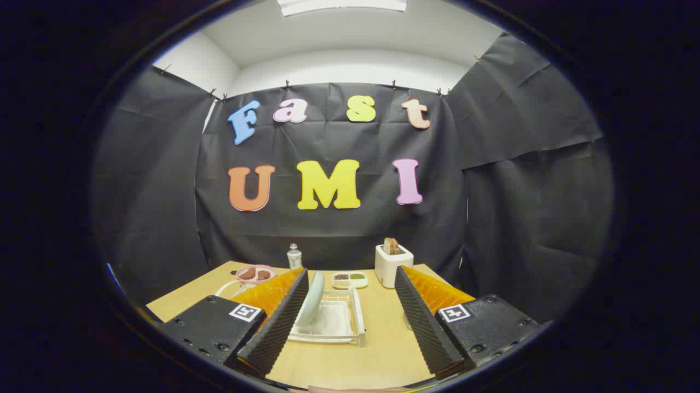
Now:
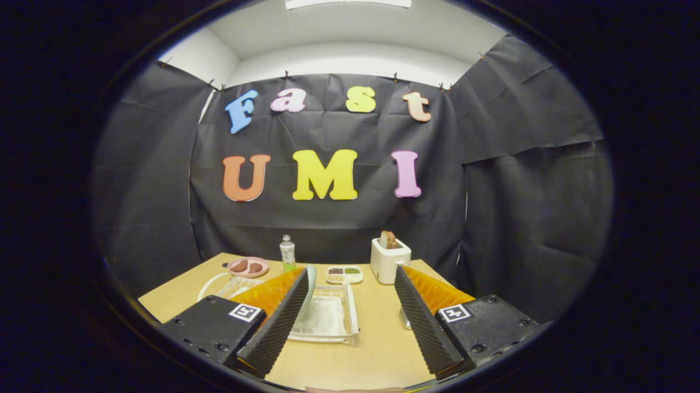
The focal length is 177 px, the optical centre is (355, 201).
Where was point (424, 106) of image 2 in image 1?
[423, 113]
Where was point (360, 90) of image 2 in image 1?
[360, 100]
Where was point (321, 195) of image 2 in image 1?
[326, 204]
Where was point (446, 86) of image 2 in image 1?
[444, 91]
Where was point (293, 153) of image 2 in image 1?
[297, 163]
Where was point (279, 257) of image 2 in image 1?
[286, 265]
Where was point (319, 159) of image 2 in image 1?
[322, 169]
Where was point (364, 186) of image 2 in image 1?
[367, 195]
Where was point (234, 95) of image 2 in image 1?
[236, 105]
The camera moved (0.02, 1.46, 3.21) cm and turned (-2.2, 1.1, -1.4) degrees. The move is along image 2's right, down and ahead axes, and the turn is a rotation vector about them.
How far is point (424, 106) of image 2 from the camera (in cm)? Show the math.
Match in image 1: (423, 113)
Lens distortion: too large to triangulate
Depth ≈ 96.4 cm
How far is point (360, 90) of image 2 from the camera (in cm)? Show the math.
Match in image 1: (360, 100)
Lens distortion: too large to triangulate
Depth ≈ 92.2 cm
